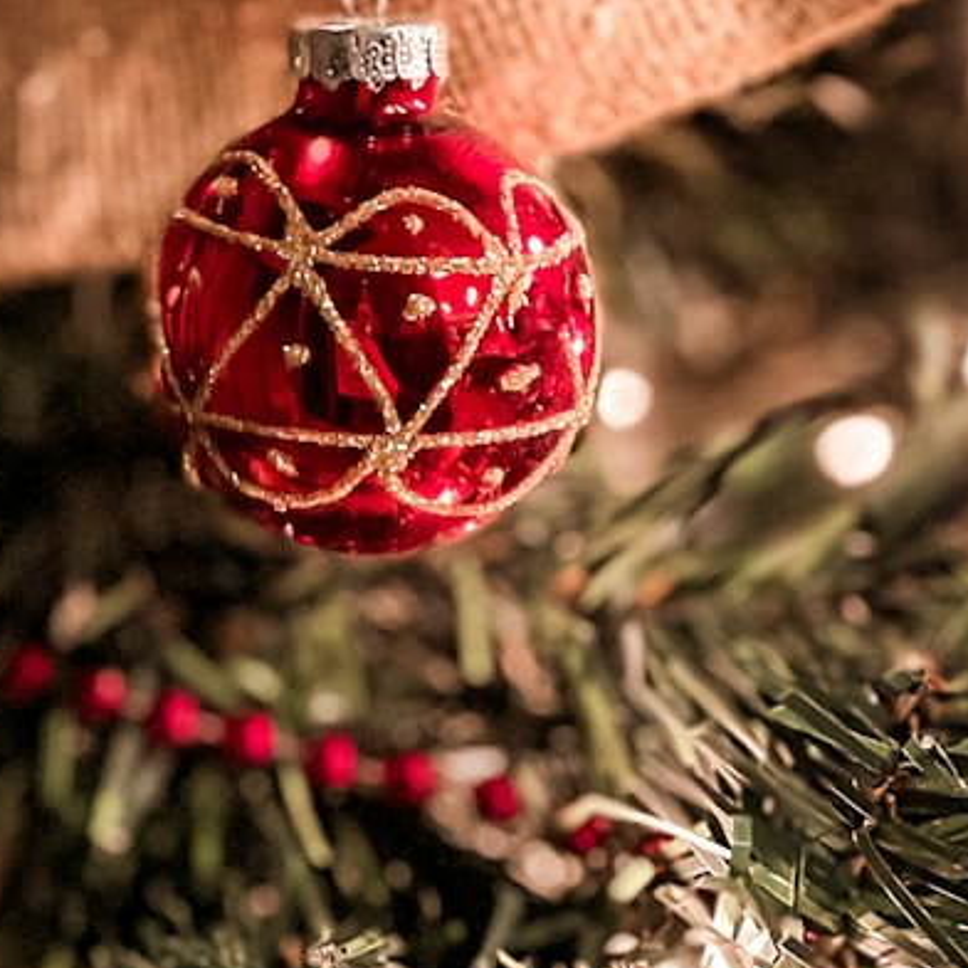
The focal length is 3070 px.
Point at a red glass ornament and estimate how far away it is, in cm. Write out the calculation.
Position in the image: (376, 312)
Endpoints: (356, 20), (388, 554)
Size in the image = √((388 - 356)² + (554 - 20)²) = 535 px
Real size ≈ 6.1 cm
Distance from the camera = focal length × real size / size in the image = 3070 × 6.1 / 535 = 35.0 cm
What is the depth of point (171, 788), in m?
0.424
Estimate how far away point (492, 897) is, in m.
0.397
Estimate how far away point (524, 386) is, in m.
0.351
